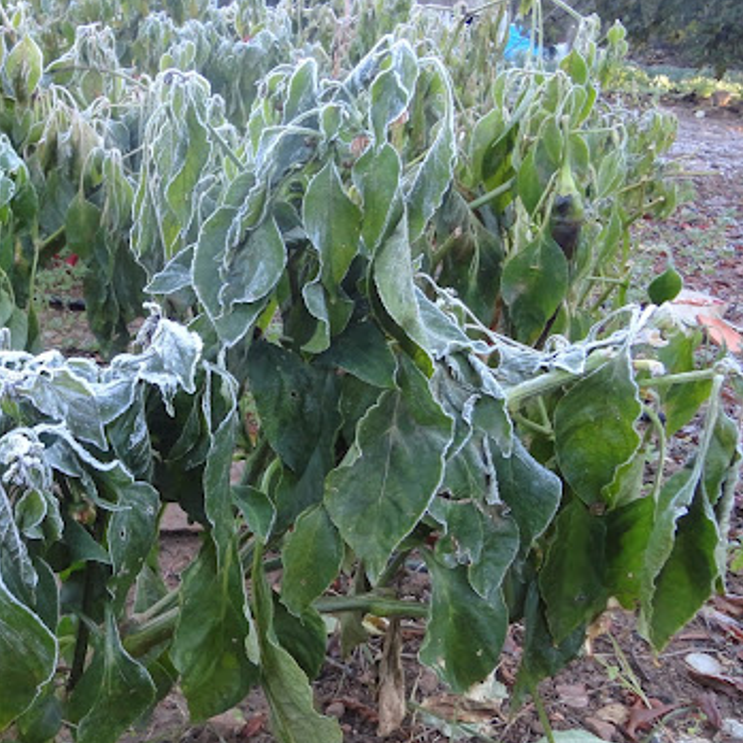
Input: how long is the green leaf located at (390, 469)
Use meters.
Output: Approximately 0.115 meters
